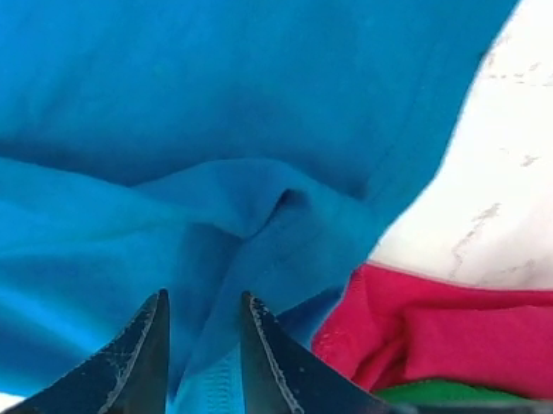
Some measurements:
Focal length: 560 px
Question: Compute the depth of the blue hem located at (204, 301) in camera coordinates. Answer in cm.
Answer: 16 cm

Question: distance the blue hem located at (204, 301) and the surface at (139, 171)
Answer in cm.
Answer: 4 cm

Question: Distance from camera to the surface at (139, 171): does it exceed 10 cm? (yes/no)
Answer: yes

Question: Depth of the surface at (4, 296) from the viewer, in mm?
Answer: 142 mm

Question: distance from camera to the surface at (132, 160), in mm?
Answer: 153 mm

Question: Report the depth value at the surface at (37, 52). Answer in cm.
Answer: 13 cm

